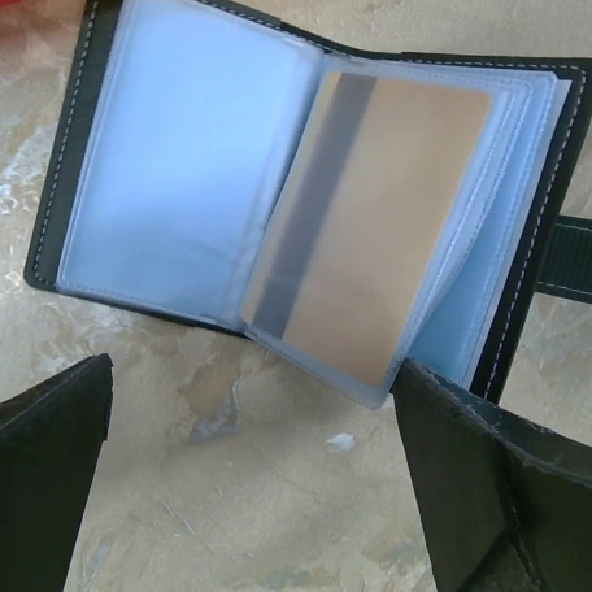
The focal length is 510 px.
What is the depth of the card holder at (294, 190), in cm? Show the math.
Actual span ≈ 14.5 cm
Edge pixels: (58, 133), (542, 247)
Span in pixels = sqrt((542 - 58)^2 + (247 - 133)^2) = 497 px
Depth = focal length * actual span / span in pixels = 510 * 14.5 / 497 = 14.9 cm
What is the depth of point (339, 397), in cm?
18.6
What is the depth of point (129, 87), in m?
0.15
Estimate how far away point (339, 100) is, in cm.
15.5
